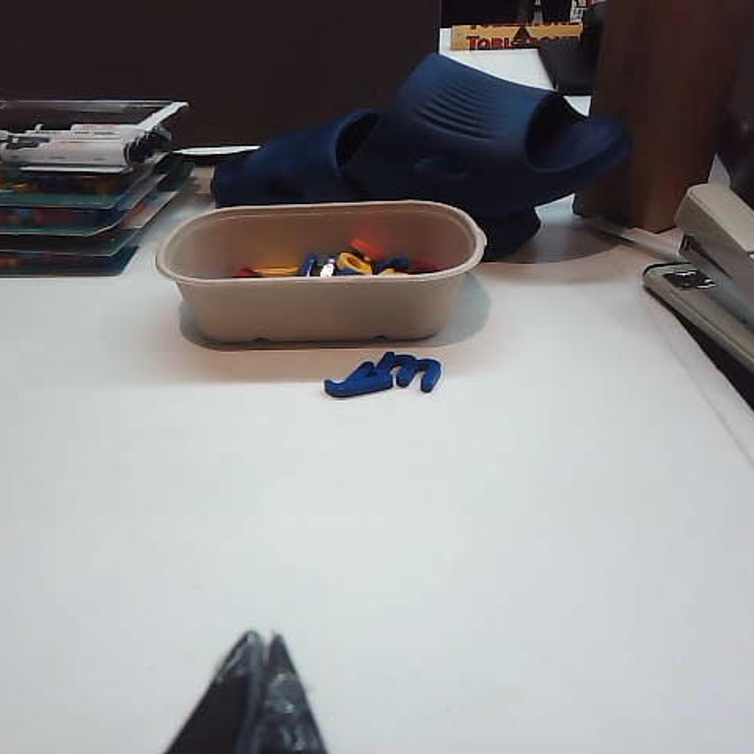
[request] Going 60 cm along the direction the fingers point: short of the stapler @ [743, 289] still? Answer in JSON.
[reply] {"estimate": false}
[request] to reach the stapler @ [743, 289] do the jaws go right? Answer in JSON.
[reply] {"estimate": true}
